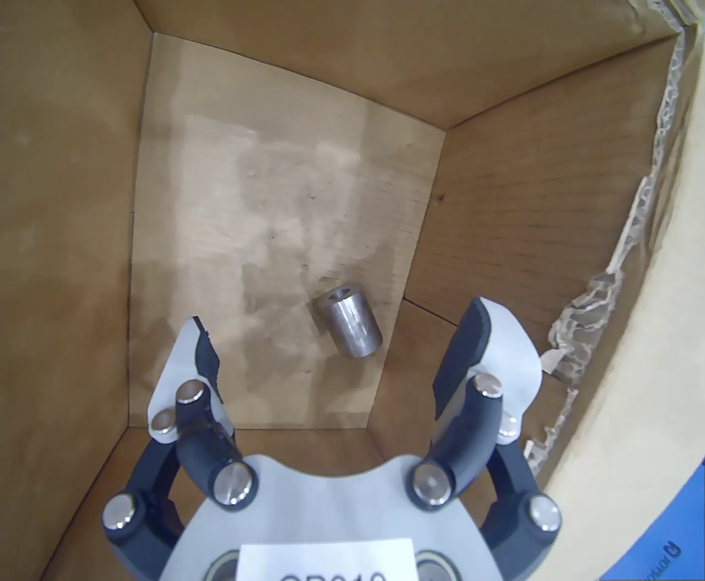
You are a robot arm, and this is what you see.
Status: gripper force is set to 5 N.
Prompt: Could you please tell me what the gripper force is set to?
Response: The gripper force is set to 5 N.

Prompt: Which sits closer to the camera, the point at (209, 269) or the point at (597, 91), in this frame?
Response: the point at (597, 91)

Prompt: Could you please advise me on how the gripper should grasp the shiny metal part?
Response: Please grip it across its rounded sides, with a firm hold, as the smooth metal may slip.

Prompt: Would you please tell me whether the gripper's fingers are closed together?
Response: No, the gripper's fingers are spread apart.

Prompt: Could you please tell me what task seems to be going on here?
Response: Picking a part from a box.

